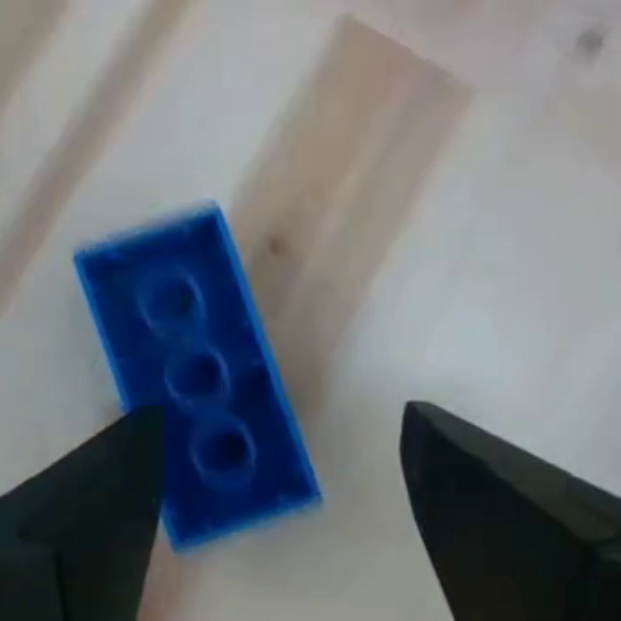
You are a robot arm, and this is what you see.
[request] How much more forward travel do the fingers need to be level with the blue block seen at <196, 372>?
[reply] 1.2 centimeters
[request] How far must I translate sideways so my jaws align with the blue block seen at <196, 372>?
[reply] Left: 1.8 centimeters
